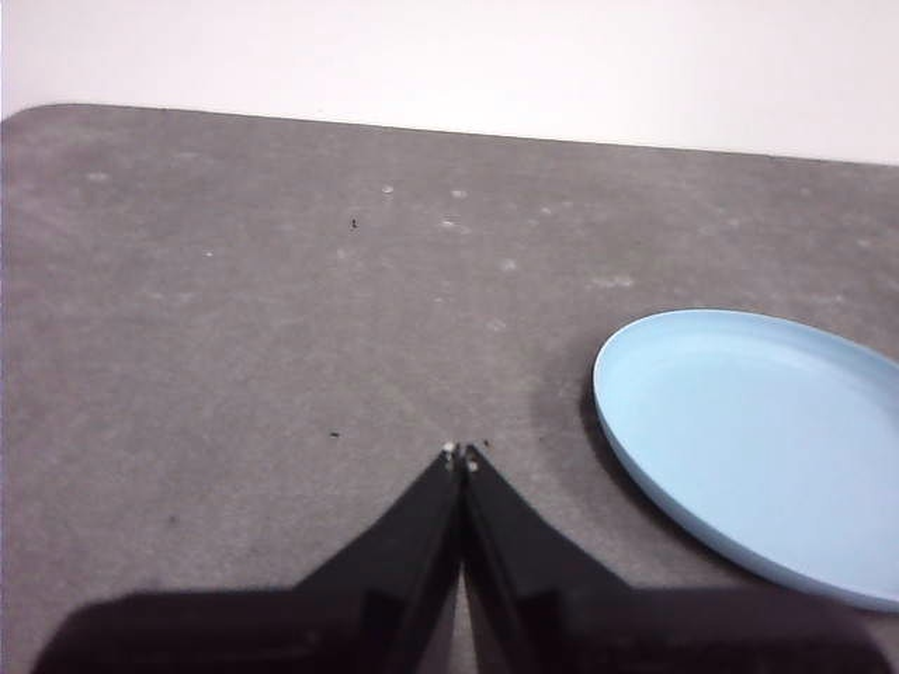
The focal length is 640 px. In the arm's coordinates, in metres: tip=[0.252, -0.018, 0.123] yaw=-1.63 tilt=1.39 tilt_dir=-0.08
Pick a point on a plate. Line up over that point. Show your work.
Plate: pixel (753, 424)
Spot straight below the gripper: below the picture
Gap right in the picture: about 0.169 m
Gap up in the picture: about 0.169 m
Picture right, in the arm's axes = (cos(yaw), sin(yaw)) = (cos(-1.63), sin(-1.63)) = (-0.059, -0.998)
Picture up, in the arm's axes = (-sin(yaw), cos(yaw)) = (0.998, -0.059)
Move = gap right * picture right + gap up * picture up = 0.169 * (-0.059, -0.998) + 0.169 * (0.998, -0.059) = (0.159, -0.179) m
Target = tip + move = (0.252, -0.018) + (0.159, -0.179) = (0.411, -0.197) m
Distance to move = sqrt(0.159^2 + (-0.179)^2) = 0.239 m
Lined up before moving (within 0.02 m)? 0.239 >= 0.02, so no
